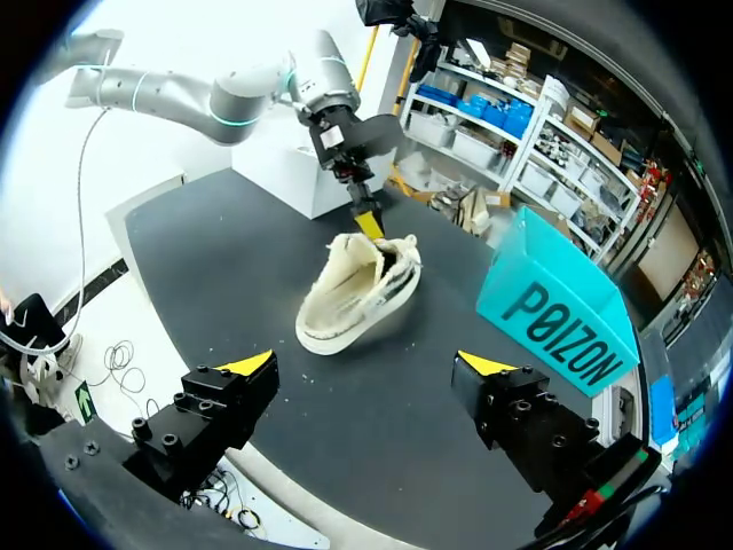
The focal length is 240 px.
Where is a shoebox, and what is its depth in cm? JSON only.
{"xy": [561, 321], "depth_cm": 31.6}
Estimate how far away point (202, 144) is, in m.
1.088
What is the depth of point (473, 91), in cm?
176.3
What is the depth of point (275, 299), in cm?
34.8
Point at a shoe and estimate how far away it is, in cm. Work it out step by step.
Pixel: (344, 300)
Edge pixels: (320, 274), (397, 309)
Size in pixels = √((397 - 320)² + (309 - 274)²) = 85 px
Physical size ≈ 11.5 cm
Depth = focal length · physical size / size in pixels = 240 · 11.5 / 85 = 32.5 cm
